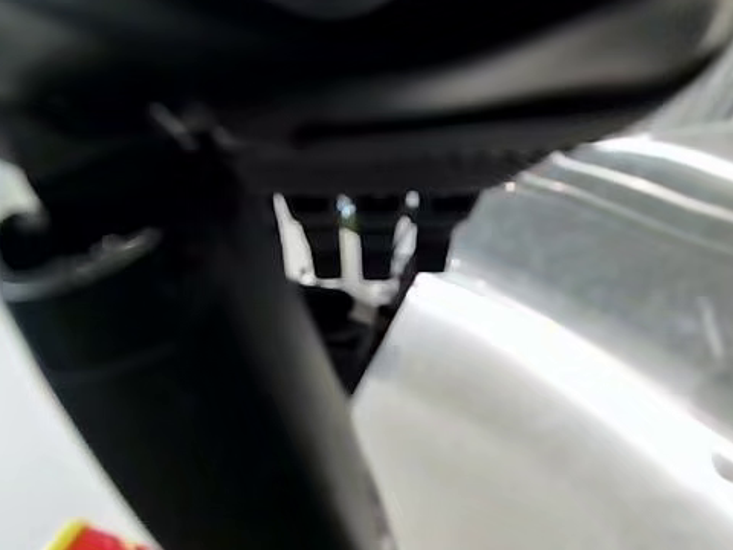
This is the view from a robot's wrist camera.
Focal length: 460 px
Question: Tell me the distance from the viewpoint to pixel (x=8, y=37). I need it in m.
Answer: 0.044m.

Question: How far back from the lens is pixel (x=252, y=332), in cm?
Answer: 5.5cm.

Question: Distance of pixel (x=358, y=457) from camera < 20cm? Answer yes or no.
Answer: Yes.

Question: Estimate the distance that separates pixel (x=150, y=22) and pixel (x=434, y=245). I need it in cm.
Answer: 12.8cm.

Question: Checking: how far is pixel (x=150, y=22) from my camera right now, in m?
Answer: 0.042m.

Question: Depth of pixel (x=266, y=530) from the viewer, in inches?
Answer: 2.4in.

